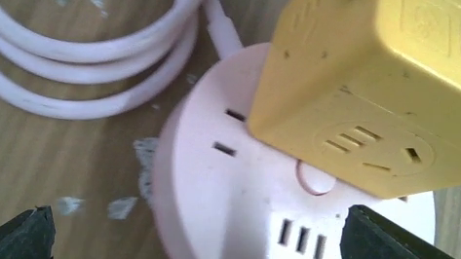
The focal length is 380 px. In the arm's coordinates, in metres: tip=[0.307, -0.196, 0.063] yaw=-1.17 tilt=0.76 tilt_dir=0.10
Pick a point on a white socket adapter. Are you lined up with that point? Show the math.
White socket adapter: at (249, 237)
Where the gripper would land if it went straight down: (181, 228)
Gap right in the image ≈ 0.021 m
Gap up in the image ≈ -0.004 m
Image right, in the arm's axes = (cos(yaw), sin(yaw)) = (cos(-1.17), sin(-1.17)) = (0.390, -0.921)
Image up, in the arm's axes = (-sin(yaw), cos(yaw)) = (0.921, 0.390)
Move = gap right × image right + gap up × image up = 0.021 × (0.390, -0.921) + (-0.004) × (0.921, 0.390) = (0.005, -0.021) m
New position = tip + move = (0.307, -0.196) + (0.005, -0.021) = (0.312, -0.217) m
Distance to move = √(0.005² + (-0.021)²) = 0.022 m
Lined up (within 0.02 m)? 0.022 ≥ 0.02, so no
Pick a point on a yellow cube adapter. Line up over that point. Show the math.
Yellow cube adapter: at (382, 89)
Where the gripper would land if it went straight down: (181, 228)
Gap right in the image ≈ 0.034 m
Gap up in the image ≈ 0.030 m
Image right, in the arm's axes = (cos(yaw), sin(yaw)) = (cos(-1.17), sin(-1.17)) = (0.390, -0.921)
Image up, in the arm's axes = (-sin(yaw), cos(yaw)) = (0.921, 0.390)
Move = gap right × image right + gap up × image up = 0.034 × (0.390, -0.921) + 0.030 × (0.921, 0.390) = (0.041, -0.020) m
New position = tip + move = (0.307, -0.196) + (0.041, -0.020) = (0.348, -0.216) m
Distance to move = √(0.041² + (-0.020)²) = 0.046 m
Lined up before the move (within 0.02 m)? 0.046 ≥ 0.02, so no
